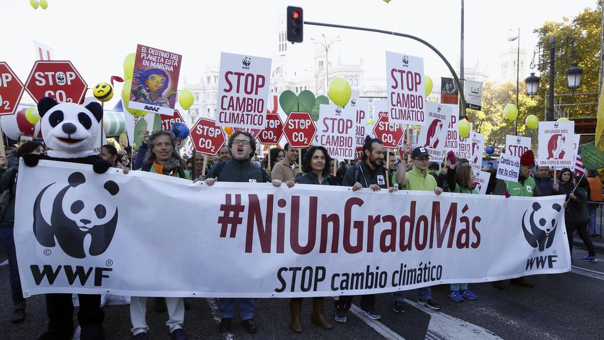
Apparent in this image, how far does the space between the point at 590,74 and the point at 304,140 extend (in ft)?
68.8

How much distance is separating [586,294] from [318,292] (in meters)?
4.04

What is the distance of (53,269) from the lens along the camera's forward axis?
3.83 meters

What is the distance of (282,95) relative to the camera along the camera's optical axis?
11.5 metres

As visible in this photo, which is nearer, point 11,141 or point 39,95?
point 39,95

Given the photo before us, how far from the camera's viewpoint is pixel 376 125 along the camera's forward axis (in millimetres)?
11672

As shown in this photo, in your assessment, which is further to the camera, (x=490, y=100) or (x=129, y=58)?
(x=490, y=100)

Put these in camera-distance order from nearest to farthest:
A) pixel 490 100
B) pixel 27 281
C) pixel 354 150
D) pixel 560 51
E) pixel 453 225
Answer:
pixel 27 281 < pixel 453 225 < pixel 354 150 < pixel 560 51 < pixel 490 100

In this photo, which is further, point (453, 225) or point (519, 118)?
point (519, 118)

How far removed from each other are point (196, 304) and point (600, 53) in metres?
21.6

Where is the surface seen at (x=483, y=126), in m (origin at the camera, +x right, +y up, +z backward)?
(22.32, 5.32, -55.62)

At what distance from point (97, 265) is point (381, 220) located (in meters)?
2.83

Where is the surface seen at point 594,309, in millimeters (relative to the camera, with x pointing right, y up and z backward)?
(3539, -1689, -5492)

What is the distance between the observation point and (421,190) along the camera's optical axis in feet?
17.7

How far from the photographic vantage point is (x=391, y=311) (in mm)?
5262

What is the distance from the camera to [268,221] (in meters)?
4.48

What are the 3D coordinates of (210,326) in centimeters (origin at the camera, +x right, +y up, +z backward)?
(-95, -162, -471)

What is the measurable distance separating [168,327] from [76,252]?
4.21 feet

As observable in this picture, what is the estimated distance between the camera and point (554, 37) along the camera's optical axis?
1445 cm

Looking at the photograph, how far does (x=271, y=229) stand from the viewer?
4484 millimetres

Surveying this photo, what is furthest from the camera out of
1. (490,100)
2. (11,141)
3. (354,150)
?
(490,100)

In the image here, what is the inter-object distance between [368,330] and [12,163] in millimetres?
5813

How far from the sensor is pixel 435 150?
760 centimetres
